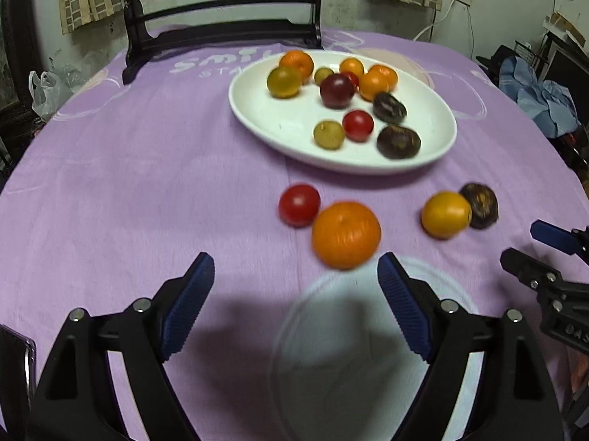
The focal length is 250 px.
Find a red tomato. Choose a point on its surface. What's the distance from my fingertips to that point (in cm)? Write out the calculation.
Where the fingertips would meet: at (294, 253), depth ≈ 13.1 cm
Red tomato: at (300, 200), depth ≈ 16.8 cm
Ahead = object depth - fingertip depth = 16.8 - 13.1 = 3.7 cm
Right of the fingertips ≈ 0.4 cm
Down from the fingertips ≈ -2.7 cm
Straight-line distance = sqrt(ahead^2 + right^2 + down^2) = sqrt(3.7^2 + 0.4^2 + (-2.7)^2) = 4.6 cm
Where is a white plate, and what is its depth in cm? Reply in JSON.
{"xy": [284, 125], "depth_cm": 25.1}
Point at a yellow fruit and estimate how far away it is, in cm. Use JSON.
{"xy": [448, 211], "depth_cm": 15.9}
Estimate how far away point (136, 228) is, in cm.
16.8
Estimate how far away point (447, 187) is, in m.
0.214
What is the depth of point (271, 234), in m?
0.176
